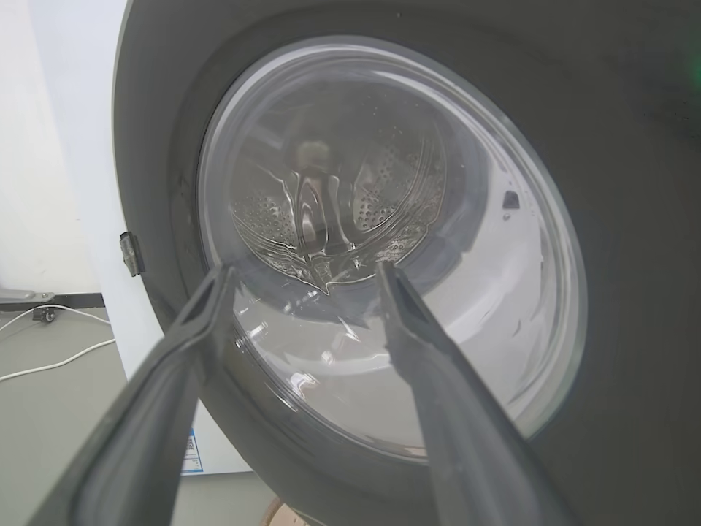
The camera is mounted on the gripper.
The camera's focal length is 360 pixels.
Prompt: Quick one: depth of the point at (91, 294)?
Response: ~101.5 centimeters

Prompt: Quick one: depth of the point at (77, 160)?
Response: ~33.8 centimeters

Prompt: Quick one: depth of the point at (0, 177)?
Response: ~82.1 centimeters

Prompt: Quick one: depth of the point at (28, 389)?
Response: ~75.0 centimeters

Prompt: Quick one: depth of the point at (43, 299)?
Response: ~96.8 centimeters

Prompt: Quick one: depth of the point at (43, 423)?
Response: ~67.6 centimeters

